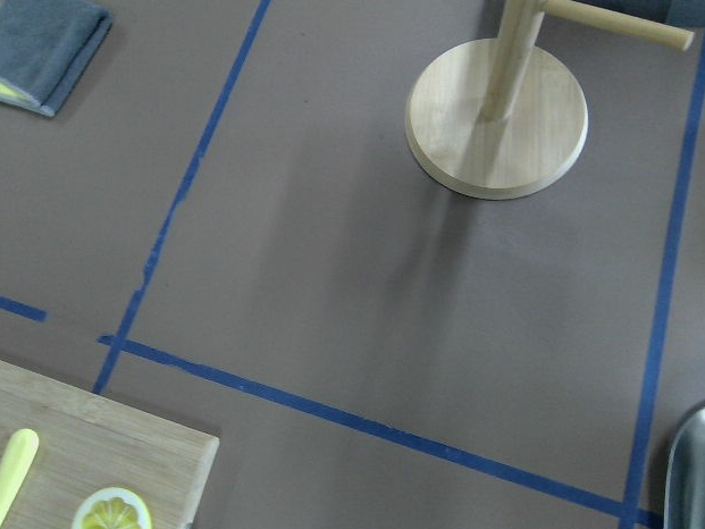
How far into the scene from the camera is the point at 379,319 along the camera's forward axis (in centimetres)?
41.4

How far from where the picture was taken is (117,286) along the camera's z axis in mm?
445

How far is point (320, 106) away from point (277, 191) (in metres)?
0.090

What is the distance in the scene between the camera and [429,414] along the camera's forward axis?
0.389 m

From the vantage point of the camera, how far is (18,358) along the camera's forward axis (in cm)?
43.6

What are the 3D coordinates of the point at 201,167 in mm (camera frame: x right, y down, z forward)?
(-136, -87, 471)

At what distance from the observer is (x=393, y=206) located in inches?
17.36

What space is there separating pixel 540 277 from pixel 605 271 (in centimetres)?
4.9

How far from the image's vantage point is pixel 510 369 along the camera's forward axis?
39.3cm

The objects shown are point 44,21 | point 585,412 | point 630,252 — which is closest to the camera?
point 585,412

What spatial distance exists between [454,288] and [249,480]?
213 mm

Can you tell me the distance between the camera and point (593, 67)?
45.8 centimetres

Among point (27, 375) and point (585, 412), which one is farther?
point (27, 375)

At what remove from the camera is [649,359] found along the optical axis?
38.4 cm

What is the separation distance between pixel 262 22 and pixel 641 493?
1.668ft

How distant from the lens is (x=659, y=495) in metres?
0.357

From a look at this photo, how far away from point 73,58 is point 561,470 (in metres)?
0.562

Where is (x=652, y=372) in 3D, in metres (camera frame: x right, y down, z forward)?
(0.217, 0.079, 0.381)

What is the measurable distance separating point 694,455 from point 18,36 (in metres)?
0.676

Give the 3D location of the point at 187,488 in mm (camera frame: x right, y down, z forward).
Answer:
(-118, 161, 377)

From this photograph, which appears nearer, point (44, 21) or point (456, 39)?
point (456, 39)

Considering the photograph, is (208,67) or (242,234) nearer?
(242,234)

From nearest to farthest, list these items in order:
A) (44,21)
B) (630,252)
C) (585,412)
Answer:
1. (585,412)
2. (630,252)
3. (44,21)
